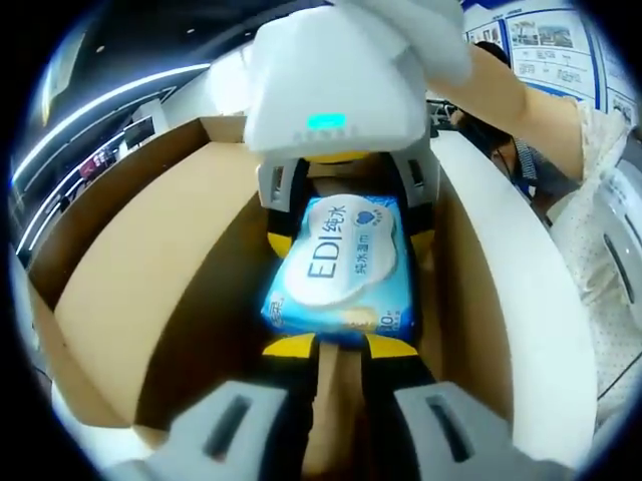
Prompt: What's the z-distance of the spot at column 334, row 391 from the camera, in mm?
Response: Close to 124 millimetres.

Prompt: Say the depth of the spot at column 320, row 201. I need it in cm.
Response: Approximately 19.5 centimetres.

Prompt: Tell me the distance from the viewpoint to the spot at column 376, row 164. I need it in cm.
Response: The depth is 22.5 centimetres.

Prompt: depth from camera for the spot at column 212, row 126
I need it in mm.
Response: The depth is 219 millimetres.

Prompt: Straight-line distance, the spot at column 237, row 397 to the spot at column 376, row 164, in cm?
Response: approx 23.8 centimetres

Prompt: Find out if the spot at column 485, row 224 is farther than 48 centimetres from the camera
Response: nope

